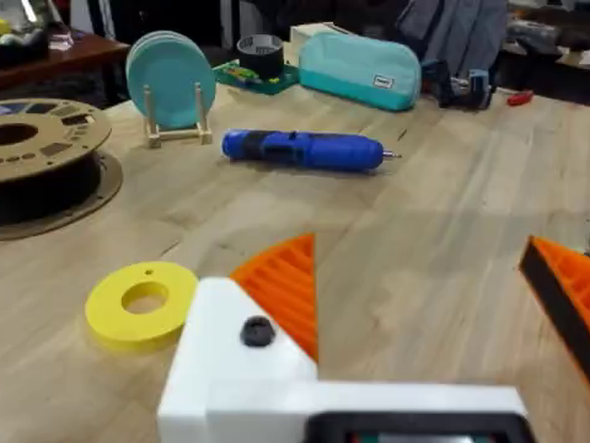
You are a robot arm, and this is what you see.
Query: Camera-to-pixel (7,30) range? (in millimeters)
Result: 1360 millimeters
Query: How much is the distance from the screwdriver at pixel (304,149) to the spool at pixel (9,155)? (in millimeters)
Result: 309 millimeters
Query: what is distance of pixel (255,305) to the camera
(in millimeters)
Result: 143 millimeters
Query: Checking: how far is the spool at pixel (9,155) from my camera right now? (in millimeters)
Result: 444 millimeters
